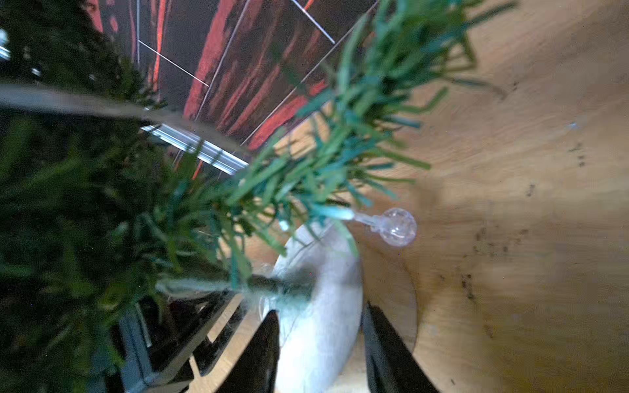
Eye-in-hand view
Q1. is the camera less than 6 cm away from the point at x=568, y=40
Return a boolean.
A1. False

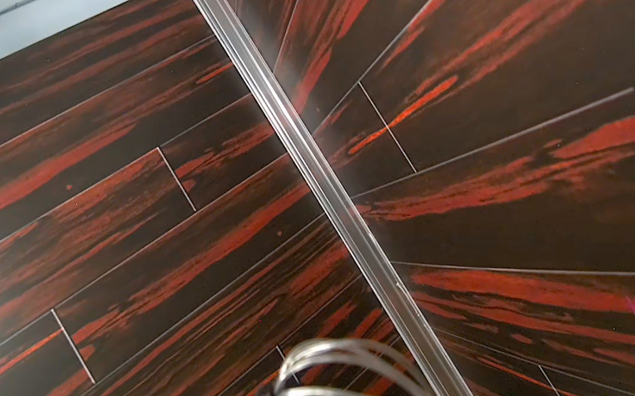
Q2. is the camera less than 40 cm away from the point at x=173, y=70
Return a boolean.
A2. False

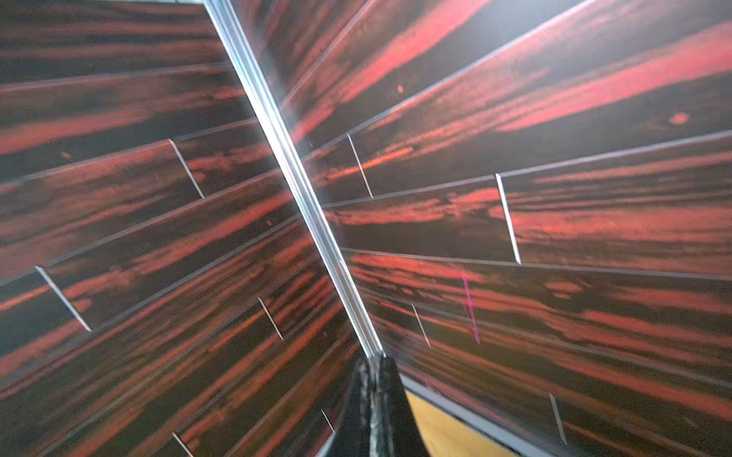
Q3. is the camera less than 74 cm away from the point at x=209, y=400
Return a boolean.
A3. True

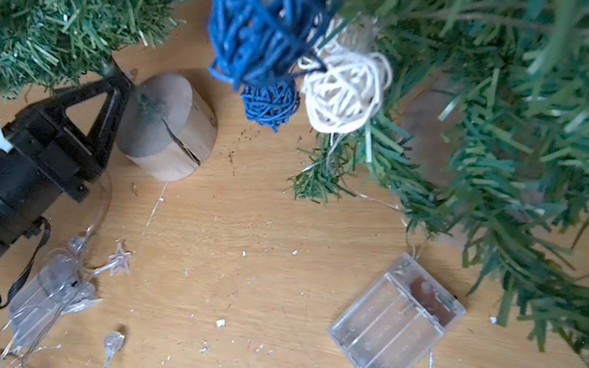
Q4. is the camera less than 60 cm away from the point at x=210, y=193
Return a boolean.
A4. True

